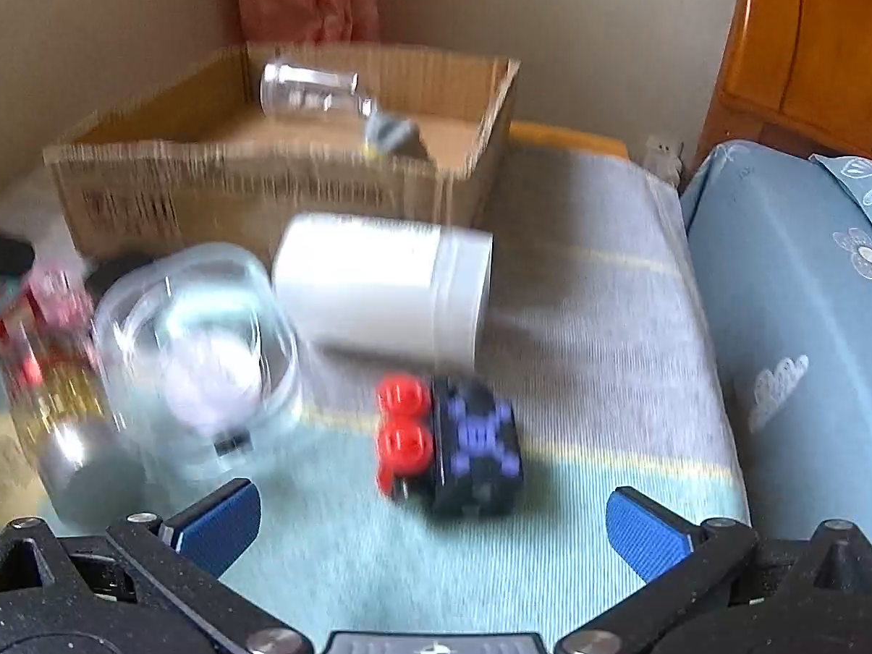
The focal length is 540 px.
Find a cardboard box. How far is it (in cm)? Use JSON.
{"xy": [189, 165], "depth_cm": 23.1}
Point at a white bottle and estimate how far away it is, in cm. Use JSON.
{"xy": [394, 289], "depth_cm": 19.7}
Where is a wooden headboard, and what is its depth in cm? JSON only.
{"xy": [849, 57], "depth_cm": 66.4}
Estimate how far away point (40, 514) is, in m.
0.175
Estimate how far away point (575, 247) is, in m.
0.324
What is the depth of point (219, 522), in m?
0.106
